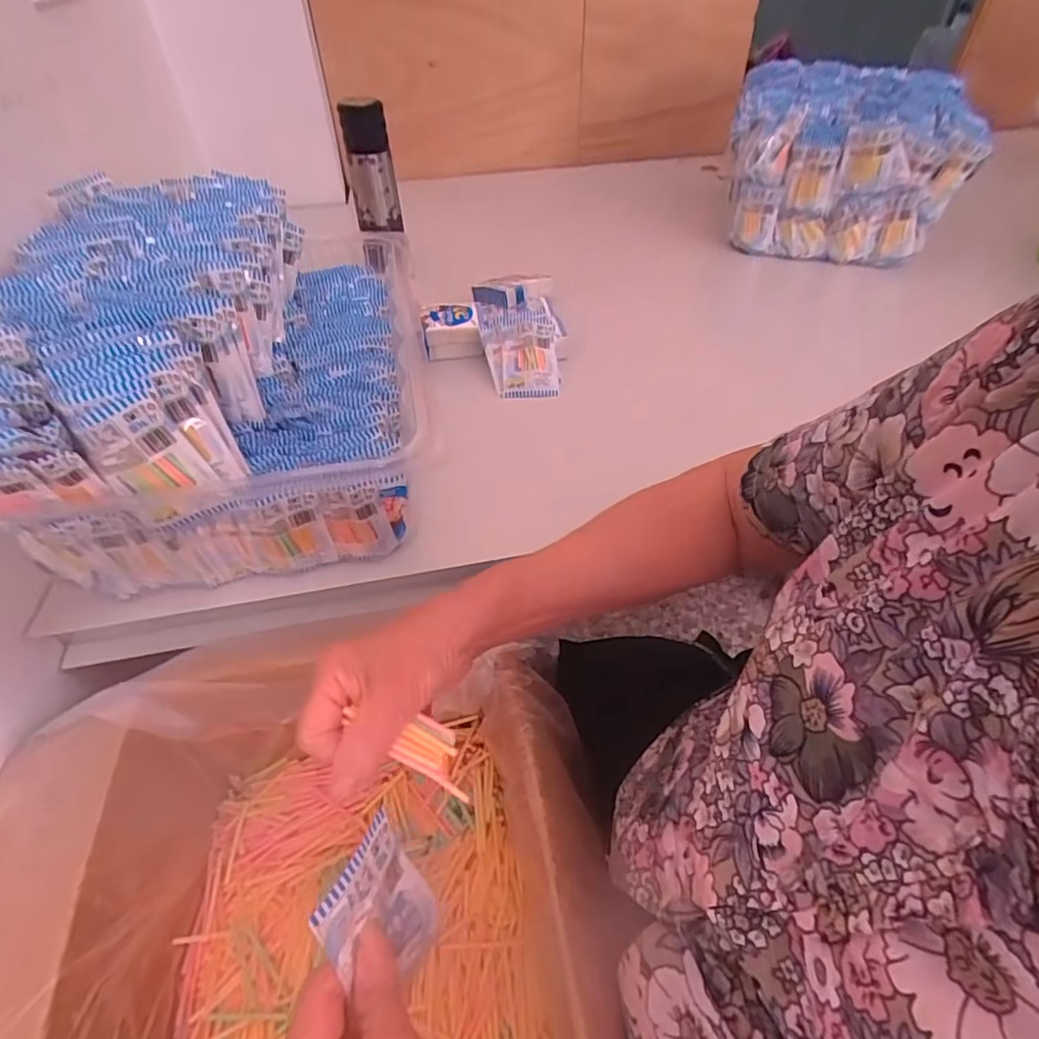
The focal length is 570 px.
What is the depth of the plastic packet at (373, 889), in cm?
29.7
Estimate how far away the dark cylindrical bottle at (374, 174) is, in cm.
85.0
